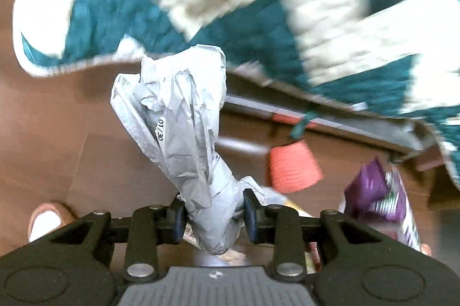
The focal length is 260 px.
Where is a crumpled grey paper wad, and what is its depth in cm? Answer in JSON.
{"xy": [181, 126], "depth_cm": 10.7}
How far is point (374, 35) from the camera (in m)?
0.17
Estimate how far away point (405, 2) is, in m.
0.14
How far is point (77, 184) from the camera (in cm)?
41.0
